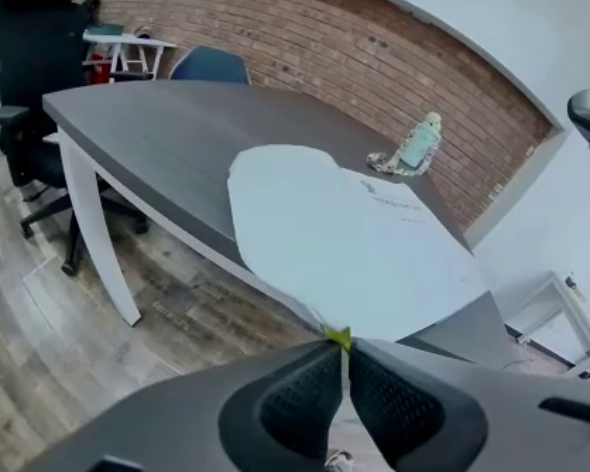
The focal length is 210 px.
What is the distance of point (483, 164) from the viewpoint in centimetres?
102.0

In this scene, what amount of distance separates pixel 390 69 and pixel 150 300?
180.5 centimetres

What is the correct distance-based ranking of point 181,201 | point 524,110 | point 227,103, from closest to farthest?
point 181,201
point 227,103
point 524,110

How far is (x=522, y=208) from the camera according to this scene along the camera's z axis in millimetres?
856

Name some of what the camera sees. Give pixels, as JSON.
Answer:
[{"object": "white book page", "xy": [346, 243]}]

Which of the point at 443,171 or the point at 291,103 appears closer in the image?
the point at 291,103

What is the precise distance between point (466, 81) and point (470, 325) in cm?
144.4

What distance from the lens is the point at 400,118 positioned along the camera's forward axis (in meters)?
1.129

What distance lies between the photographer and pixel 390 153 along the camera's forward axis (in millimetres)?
826

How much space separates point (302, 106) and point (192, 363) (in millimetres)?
1181

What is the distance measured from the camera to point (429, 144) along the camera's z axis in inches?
28.50

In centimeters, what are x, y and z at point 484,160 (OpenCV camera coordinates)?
(120.8, -50.7, 100.4)

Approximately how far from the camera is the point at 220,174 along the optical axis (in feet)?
0.846

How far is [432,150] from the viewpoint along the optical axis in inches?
28.99

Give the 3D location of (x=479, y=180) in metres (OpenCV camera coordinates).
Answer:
(1.216, -0.385, 1.078)

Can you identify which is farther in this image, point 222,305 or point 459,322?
point 222,305

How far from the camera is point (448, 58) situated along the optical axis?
82.3cm

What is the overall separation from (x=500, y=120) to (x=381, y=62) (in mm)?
839
